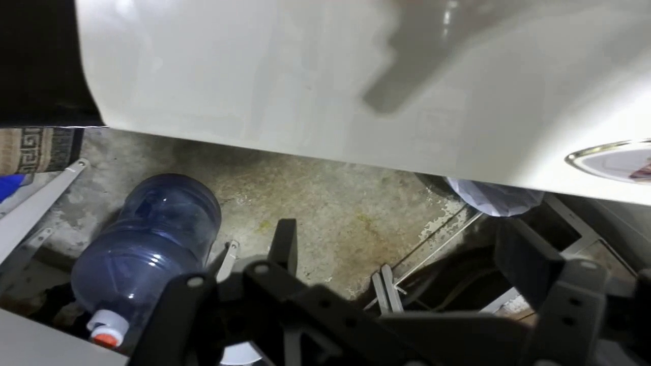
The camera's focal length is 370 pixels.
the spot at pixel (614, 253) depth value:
796 millimetres.
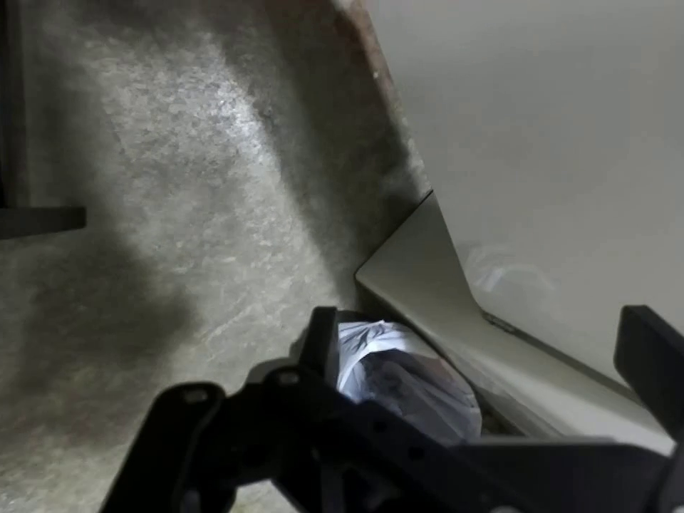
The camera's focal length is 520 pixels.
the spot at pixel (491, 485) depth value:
73 millimetres.
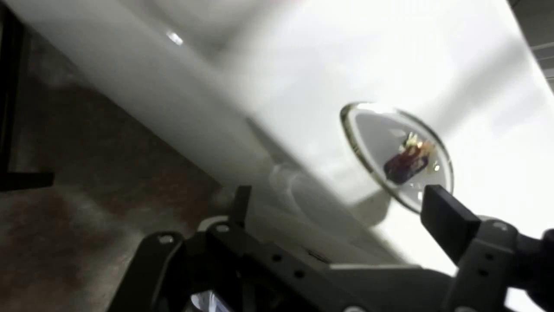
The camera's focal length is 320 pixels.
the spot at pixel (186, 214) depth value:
970 millimetres.
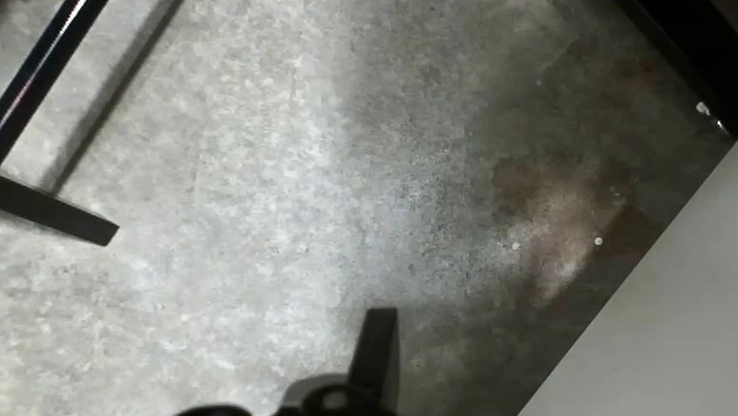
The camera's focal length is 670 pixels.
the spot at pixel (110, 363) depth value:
974 millimetres.
